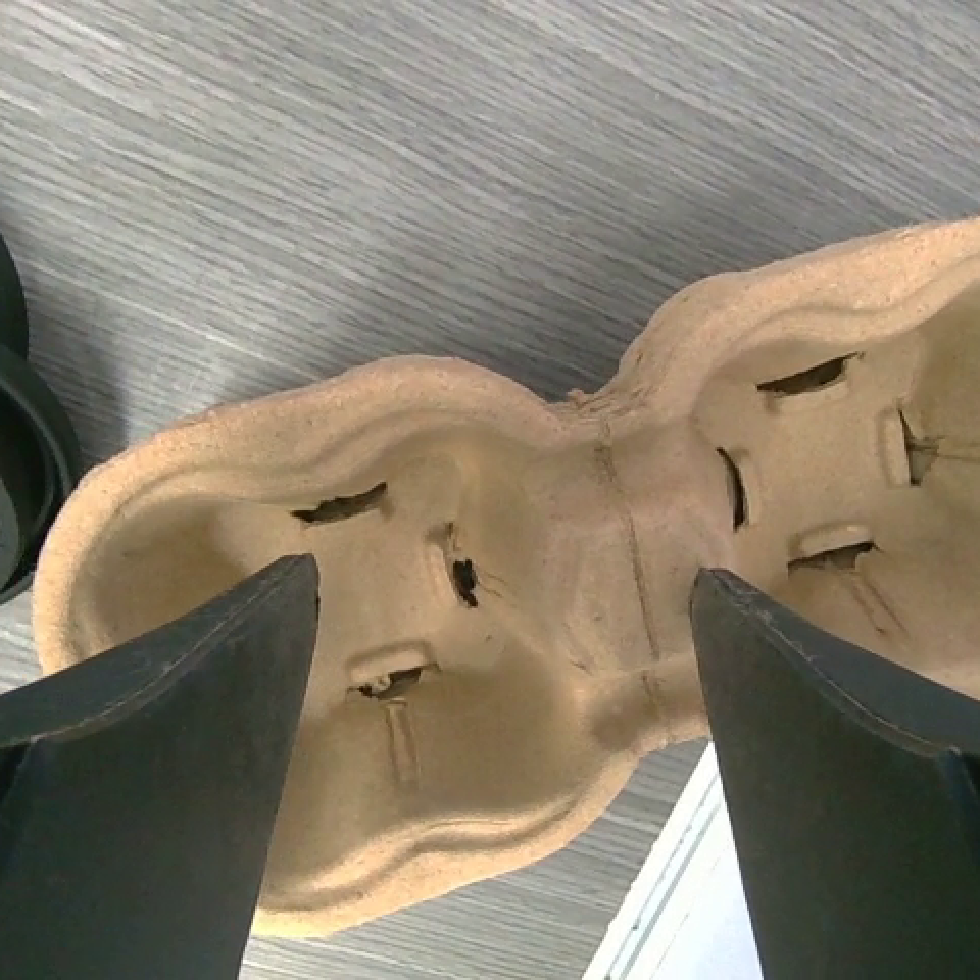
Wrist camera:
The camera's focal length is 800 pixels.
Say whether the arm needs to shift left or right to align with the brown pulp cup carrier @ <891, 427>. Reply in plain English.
In this image, the brown pulp cup carrier @ <891, 427> sits on the gripper's right.
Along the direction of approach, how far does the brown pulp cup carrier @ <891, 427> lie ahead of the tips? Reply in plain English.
Depth-wise, along the approach, the brown pulp cup carrier @ <891, 427> lies in front of the fingers by 32mm.
